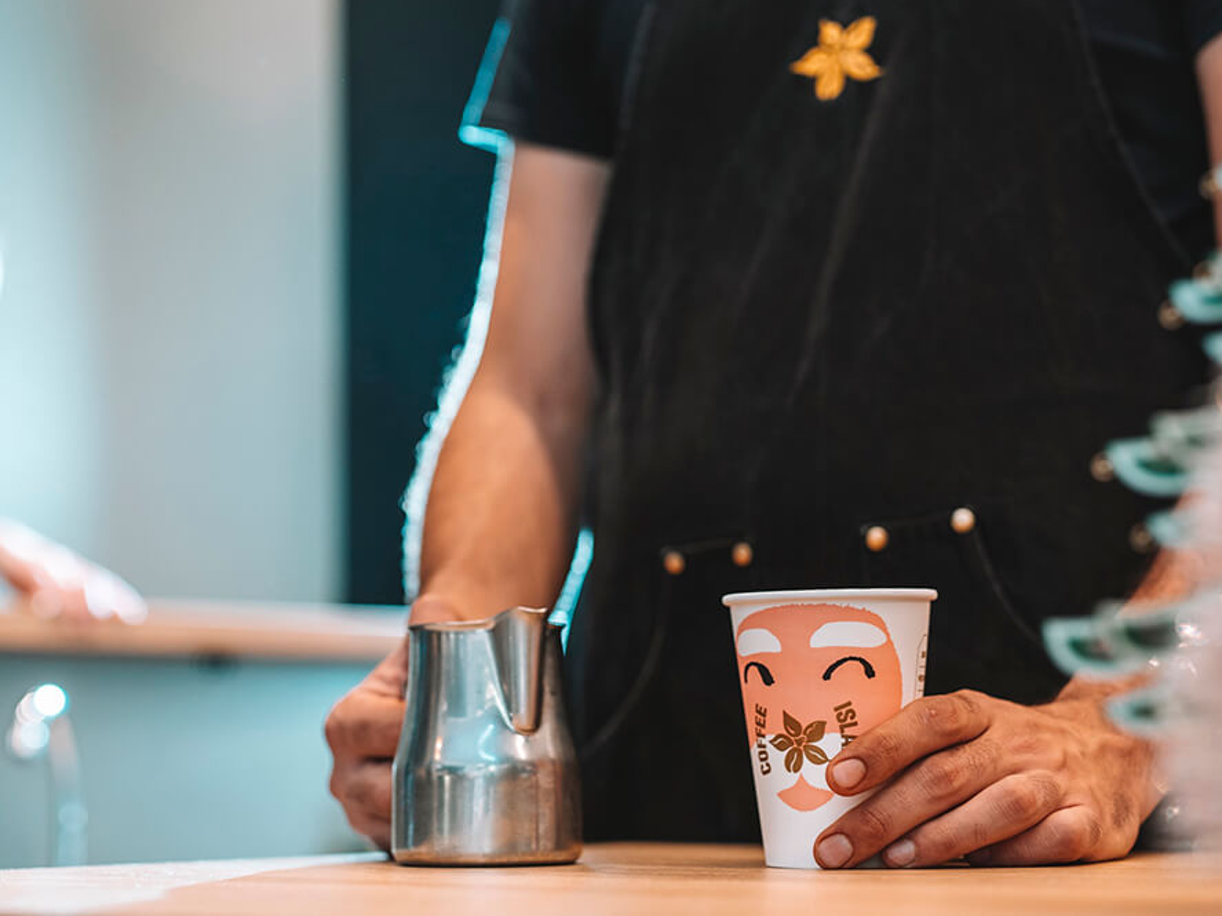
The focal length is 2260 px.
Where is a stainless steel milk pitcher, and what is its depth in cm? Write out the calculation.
Location: (485, 747)
Edge pixels: (482, 862), (488, 620)
Size in the image = √((488 − 482)² + (862 − 620)²) = 242 px
Physical size ≈ 10.3 cm
Distance from the camera = focal length × physical size ÷ size in the image = 2260 × 10.3 ÷ 242 = 96.2 cm
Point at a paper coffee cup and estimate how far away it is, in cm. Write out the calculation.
Location: (820, 693)
Edge pixels: (766, 862), (857, 588)
Size in the image = √((857 − 766)² + (862 − 588)²) = 289 px
Physical size ≈ 11.6 cm
Distance from the camera = focal length × physical size ÷ size in the image = 2260 × 11.6 ÷ 289 = 90.7 cm
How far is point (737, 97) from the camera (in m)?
1.37
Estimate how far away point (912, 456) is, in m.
1.25
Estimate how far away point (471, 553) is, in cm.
131.9
